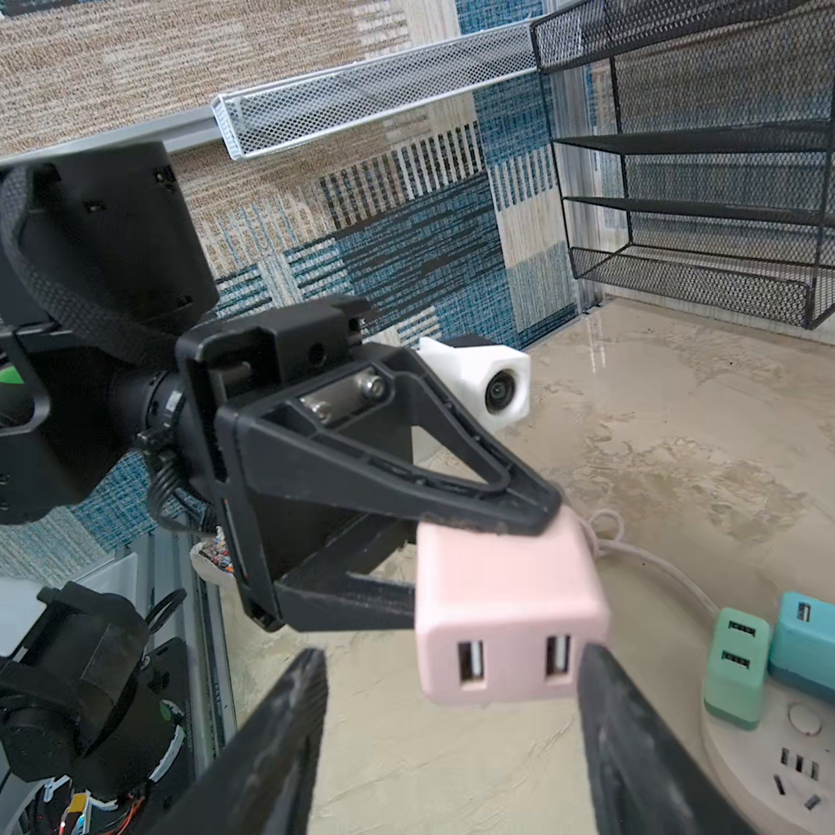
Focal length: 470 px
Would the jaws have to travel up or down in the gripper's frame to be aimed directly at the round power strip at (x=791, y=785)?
To aim directly at the round power strip at (x=791, y=785), the end effector must shift, in its own frame, down.
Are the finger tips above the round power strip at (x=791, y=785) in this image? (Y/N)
Y.
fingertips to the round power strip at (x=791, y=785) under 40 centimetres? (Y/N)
Y
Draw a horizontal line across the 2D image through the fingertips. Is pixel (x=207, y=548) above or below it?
Pixel (x=207, y=548) appears above the fingertips in the 2D image.
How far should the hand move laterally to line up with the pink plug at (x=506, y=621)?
Roughly 1.1 centimetres to the right for the pink plug at (x=506, y=621).
